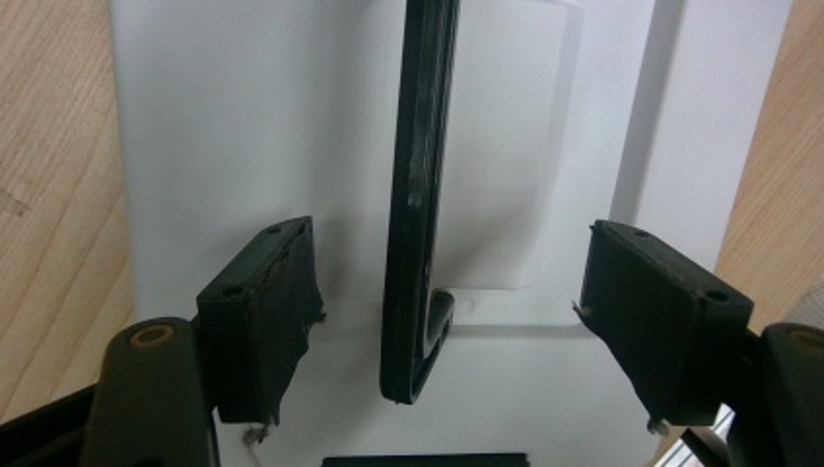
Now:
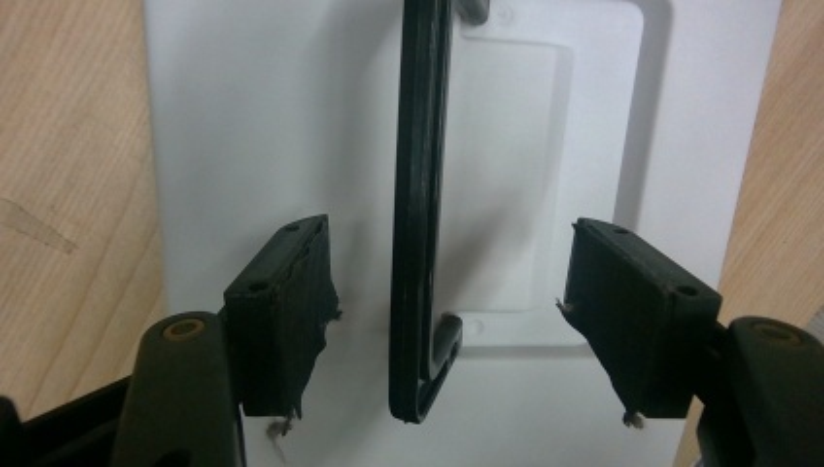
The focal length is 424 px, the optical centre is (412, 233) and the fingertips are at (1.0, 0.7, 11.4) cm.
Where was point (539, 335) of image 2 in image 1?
[534, 314]
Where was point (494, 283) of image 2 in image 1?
[488, 259]
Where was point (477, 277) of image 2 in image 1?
[470, 255]
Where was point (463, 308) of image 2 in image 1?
[454, 284]
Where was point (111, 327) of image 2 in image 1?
[70, 299]
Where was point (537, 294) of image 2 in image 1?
[532, 272]
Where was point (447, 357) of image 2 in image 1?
[439, 335]
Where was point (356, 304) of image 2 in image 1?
[342, 279]
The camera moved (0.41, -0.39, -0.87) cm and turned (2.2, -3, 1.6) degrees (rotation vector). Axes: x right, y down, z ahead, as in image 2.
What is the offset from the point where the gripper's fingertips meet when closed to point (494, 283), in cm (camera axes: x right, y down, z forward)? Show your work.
In image 1: (488, 259)
Lens distortion: small
Corrected for the turn = (488, 259) rotated by (-2.2, 3, -1.6) degrees = (512, 273)
Disparity in x = 512 - 494 = 18 px
Pixels from centre = 512 - 412 = 100 px
Depth = (focal length * move right - pixels from centre * move ahead) / disparity = (424 * 0.41 - 100 * (-0.87)) / 18 = (173.84 - (-87)) / 18 = 260.84 / 18 = 14.5 cm
Right of the camera = (x - centre x) * depth / focal length = (494 - 412) * 14.5 / 424 = 2.8 cm
Down from the camera = (y - centre y) * depth / focal length = (283 - 233) * 14.5 / 424 = 1.7 cm
From the fingertips = (right, down, depth) - fingertips = (2.8, 1.7, 14.5) - (1.0, 0.7, 11.4) = (1.8, 1.0, 3.1) cm
Between the fingers? no
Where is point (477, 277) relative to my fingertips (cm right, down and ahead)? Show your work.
In image 1: (470, 255)
Lens distortion: small
Corrected for the turn = (470, 255) rotated by (-2.2, 3, -1.6) degrees = (494, 270)
Disparity in x = 494 - 477 = 17 px
Pixels from centre = 494 - 412 = 82 px
Depth = (focal length * move right - pixels from centre * move ahead) / disparity = (424 * 0.41 - 82 * (-0.87)) / 17 = (173.84 - (-71.34)) / 17 = 245.18 / 17 = 14.4 cm
Right of the camera = (x - centre x) * depth / focal length = (477 - 412) * 14.4 / 424 = 2.2 cm
Down from the camera = (y - centre y) * depth / focal length = (277 - 233) * 14.4 / 424 = 1.5 cm
From the fingertips = (right, down, depth) - fingertips = (2.2, 1.5, 14.4) - (1.0, 0.7, 11.4) = (1.2, 0.8, 3.0) cm
Between the fingers? no
